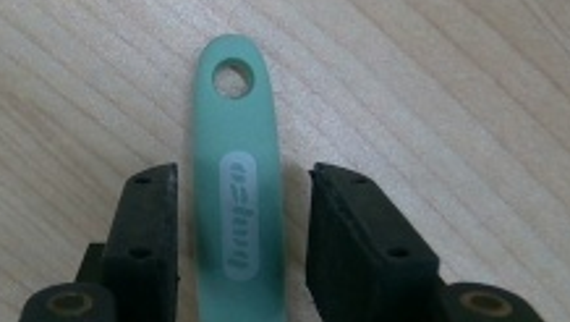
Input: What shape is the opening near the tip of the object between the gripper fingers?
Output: The opening is round.
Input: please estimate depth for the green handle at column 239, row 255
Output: 4.3 inches
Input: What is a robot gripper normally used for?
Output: Grasping and holding objects.
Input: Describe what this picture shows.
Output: Two black gripper fingers are positioned on either side of a teal green handle with a hole near its end, above a light wood-grain surface.
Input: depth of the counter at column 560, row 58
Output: 5.0 inches
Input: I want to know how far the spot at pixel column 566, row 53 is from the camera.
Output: 5.0 inches
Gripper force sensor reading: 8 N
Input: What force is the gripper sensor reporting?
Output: The gripper force sensor is reporting 8 N.
